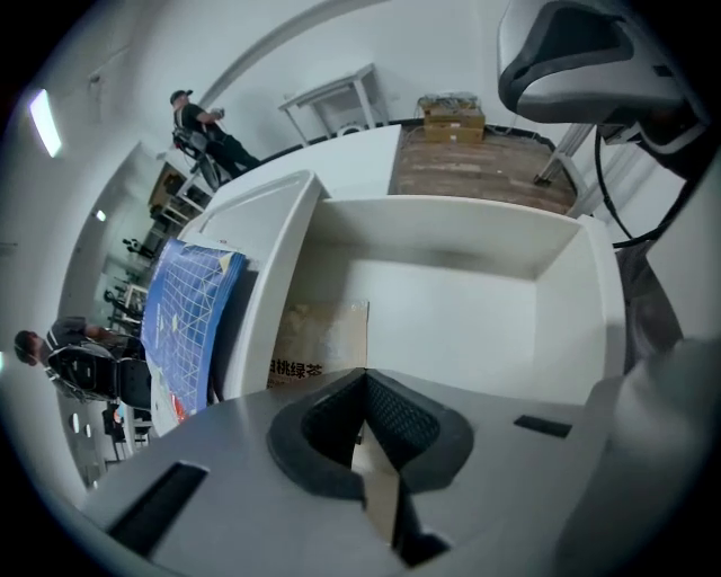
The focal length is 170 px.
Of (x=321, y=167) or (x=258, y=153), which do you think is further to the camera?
(x=258, y=153)

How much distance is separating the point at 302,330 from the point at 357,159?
245mm

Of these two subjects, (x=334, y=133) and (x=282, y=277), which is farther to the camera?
(x=334, y=133)

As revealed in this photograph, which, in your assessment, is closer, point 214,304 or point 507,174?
point 214,304

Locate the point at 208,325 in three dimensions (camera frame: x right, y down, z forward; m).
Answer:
(-0.073, 0.019, 0.063)

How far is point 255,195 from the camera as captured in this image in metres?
0.110

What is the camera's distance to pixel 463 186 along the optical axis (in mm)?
1039

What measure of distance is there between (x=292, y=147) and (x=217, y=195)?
92.05 inches

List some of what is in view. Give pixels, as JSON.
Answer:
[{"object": "tan packet", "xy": [321, 339]}]

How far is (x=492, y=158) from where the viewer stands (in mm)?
1023

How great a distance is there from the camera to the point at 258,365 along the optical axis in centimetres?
6.3

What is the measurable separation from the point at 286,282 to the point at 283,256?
13mm

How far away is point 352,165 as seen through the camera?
0.219m

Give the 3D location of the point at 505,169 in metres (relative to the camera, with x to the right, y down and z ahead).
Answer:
(1.122, -0.912, 0.962)

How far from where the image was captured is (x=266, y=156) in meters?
2.102

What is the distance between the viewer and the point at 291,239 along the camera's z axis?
0.259 ft

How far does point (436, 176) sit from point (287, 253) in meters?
1.462

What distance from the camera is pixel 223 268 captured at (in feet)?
0.223
